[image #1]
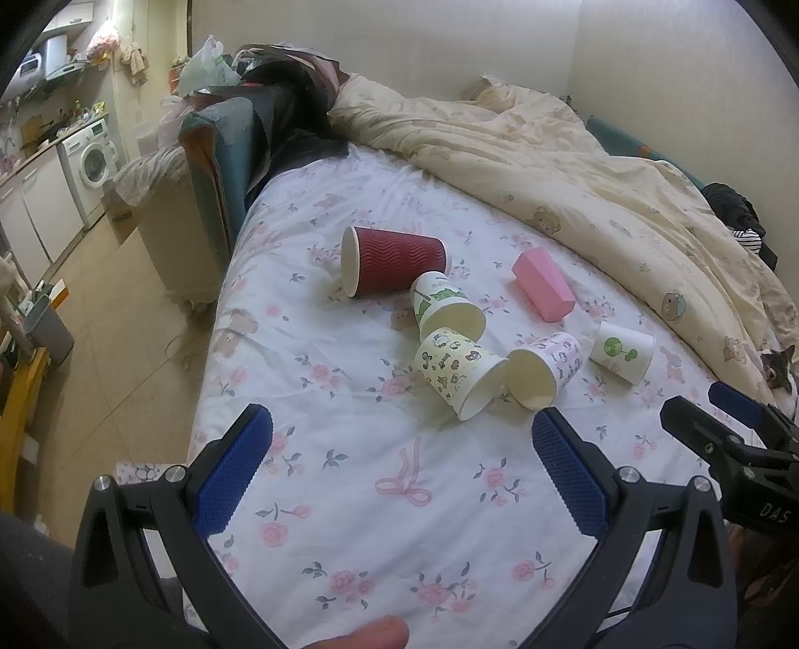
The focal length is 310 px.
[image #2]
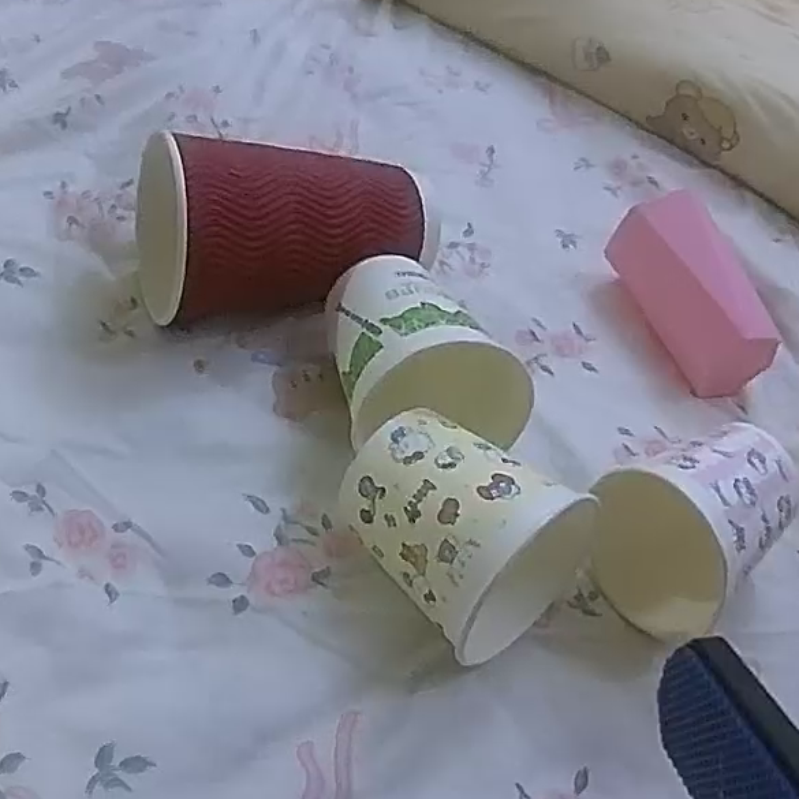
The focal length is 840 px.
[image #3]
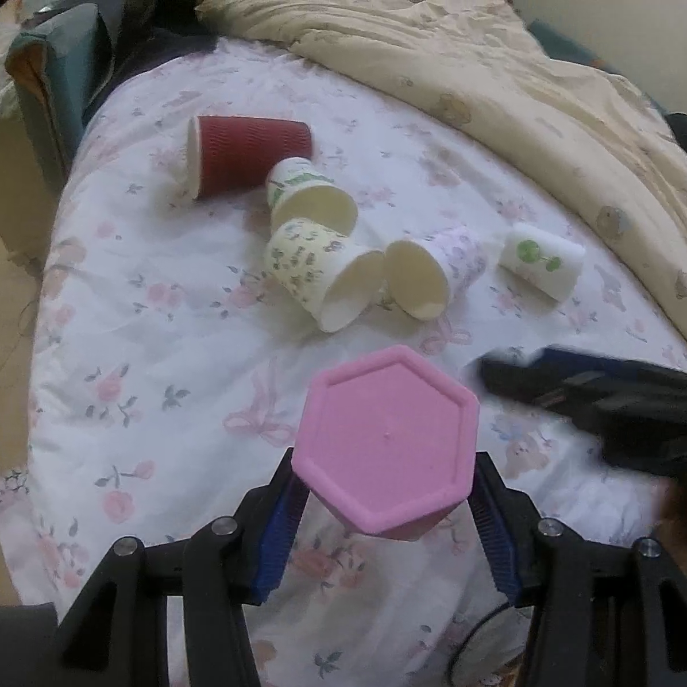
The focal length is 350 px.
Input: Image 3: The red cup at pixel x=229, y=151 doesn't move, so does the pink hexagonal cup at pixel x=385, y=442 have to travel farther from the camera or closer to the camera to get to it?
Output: Farther
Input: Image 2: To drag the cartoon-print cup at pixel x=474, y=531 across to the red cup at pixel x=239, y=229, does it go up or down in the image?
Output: Up
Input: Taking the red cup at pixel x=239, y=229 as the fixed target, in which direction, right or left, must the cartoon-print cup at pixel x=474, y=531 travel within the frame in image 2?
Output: Left
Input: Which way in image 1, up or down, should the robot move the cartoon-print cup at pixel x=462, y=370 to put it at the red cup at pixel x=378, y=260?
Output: Up
